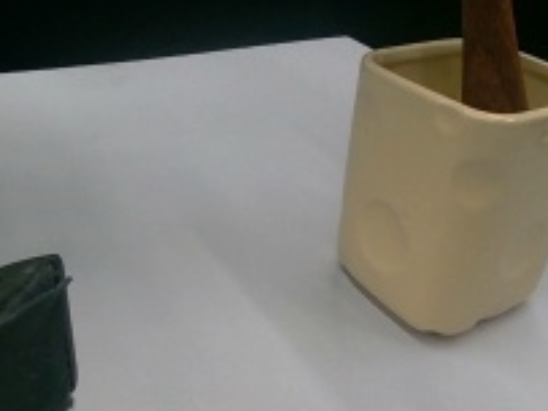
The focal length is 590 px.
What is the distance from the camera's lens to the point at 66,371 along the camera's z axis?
8.5cm

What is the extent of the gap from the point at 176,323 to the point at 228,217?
88mm

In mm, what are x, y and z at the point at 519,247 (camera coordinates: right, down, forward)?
(102, 17, 238)

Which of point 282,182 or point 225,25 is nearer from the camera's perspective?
point 282,182

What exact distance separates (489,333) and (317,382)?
0.287 feet

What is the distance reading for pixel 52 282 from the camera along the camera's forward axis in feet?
0.276

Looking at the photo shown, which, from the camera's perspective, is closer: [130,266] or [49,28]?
[130,266]

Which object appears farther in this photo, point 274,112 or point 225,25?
point 225,25

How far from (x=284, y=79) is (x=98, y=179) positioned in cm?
22.0

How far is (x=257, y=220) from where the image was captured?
33.4 cm

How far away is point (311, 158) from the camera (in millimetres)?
402

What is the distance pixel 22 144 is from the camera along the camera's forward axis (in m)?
0.394

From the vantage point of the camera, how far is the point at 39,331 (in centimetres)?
7.9

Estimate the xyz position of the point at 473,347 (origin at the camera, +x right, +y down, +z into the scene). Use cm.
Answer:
(8.9, 6.3, 25.3)

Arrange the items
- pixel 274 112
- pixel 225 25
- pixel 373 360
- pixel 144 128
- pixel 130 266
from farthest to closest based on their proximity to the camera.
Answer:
pixel 225 25
pixel 274 112
pixel 144 128
pixel 130 266
pixel 373 360

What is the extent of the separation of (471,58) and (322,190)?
15.4 centimetres

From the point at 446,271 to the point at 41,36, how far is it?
59.8cm

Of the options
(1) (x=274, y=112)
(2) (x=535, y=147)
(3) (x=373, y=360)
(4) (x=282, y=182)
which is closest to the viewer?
(2) (x=535, y=147)

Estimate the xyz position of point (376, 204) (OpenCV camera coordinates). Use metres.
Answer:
(0.044, 0.000, 0.250)

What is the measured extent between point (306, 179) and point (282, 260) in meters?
0.087

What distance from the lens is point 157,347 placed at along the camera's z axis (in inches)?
9.74

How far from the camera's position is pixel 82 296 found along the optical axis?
274 millimetres

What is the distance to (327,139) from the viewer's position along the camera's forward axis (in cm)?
42.8
